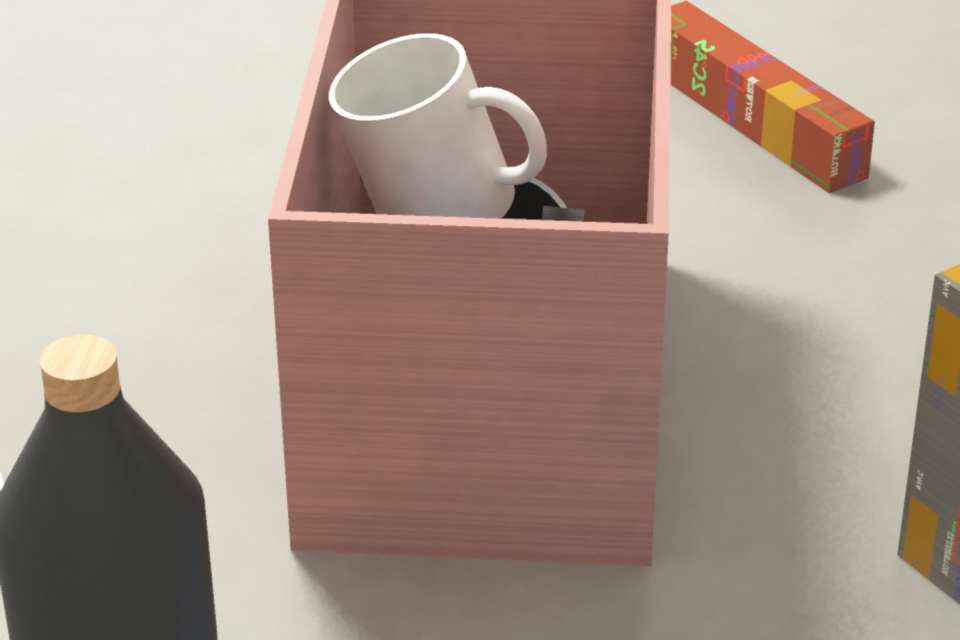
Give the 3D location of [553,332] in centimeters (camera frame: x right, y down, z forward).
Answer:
(3.8, 0.6, 118.9)

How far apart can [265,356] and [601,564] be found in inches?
10.95

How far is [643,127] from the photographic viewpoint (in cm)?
145.3

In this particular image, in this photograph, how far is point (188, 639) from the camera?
3.180 ft

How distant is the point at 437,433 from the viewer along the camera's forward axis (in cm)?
123.3

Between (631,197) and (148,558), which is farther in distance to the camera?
(631,197)

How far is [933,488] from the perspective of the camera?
123.5 cm

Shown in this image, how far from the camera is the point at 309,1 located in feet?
5.955

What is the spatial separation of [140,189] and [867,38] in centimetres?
56.7

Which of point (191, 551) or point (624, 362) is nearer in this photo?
point (191, 551)

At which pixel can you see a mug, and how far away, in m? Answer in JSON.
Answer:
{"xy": [433, 135], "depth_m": 1.262}

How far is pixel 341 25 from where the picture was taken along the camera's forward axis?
1.364m

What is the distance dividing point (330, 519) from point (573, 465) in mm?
140

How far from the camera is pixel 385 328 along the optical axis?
1.195 metres

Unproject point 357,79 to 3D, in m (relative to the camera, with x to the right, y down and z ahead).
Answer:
(-0.069, -0.136, 1.311)

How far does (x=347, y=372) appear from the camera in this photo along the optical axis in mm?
1214

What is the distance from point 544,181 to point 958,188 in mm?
307

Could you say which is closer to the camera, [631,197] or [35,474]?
[35,474]
